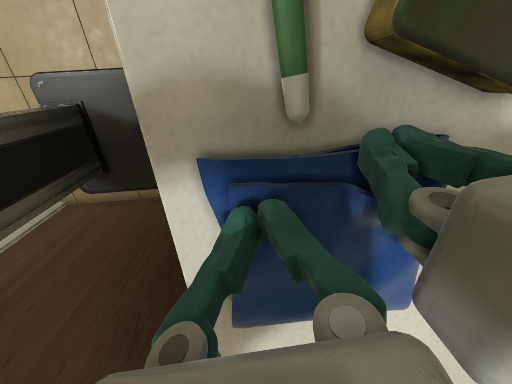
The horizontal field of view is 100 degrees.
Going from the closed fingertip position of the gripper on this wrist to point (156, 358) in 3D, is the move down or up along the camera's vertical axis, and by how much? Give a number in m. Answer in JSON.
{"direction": "down", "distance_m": 0.034}

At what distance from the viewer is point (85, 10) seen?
2.489 ft

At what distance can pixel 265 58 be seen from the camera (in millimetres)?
117

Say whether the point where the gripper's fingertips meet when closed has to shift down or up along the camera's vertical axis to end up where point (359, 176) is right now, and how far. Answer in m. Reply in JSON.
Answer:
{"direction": "up", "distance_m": 0.024}

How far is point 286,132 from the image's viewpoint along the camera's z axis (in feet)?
0.45

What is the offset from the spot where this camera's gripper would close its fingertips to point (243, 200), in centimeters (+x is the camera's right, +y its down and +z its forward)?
(-1.0, -0.9, 0.6)

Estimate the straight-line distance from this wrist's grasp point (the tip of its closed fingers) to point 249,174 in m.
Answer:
0.03

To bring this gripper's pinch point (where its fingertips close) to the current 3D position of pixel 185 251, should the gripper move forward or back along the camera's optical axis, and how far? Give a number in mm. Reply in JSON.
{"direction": "forward", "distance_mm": 52}

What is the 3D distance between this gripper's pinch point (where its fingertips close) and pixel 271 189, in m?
0.02

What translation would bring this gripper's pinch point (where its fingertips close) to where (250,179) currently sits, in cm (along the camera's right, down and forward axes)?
(-0.6, -2.2, 0.9)

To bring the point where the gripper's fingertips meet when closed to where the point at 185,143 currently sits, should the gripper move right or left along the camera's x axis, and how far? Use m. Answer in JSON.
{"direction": "left", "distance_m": 0.046}

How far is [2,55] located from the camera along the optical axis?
0.80 metres

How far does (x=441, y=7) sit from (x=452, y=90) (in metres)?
0.07

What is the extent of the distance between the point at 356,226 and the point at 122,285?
2.300 feet

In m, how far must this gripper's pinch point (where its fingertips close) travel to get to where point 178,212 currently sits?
0.07

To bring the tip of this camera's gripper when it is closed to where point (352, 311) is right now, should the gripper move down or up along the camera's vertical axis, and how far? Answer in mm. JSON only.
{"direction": "down", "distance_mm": 17}

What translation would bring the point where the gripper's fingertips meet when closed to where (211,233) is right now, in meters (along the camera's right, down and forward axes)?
(-0.037, 0.018, 0.046)

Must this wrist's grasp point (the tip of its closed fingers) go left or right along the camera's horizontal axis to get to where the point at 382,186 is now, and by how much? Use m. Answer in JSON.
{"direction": "right", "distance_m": 0.046}

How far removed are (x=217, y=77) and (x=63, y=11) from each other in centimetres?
107.3

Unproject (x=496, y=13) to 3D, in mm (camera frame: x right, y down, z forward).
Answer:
(98, -73, 88)
